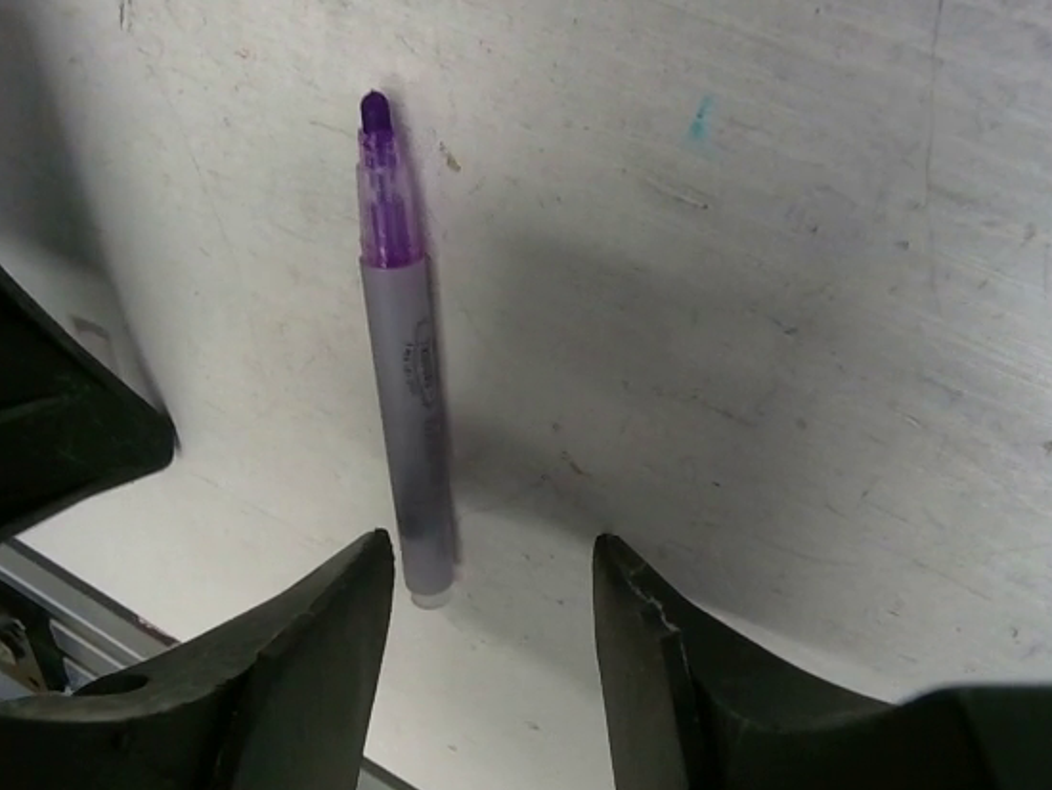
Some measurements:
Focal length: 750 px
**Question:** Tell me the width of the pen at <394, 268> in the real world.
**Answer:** The pen at <394, 268>: about 12 mm.

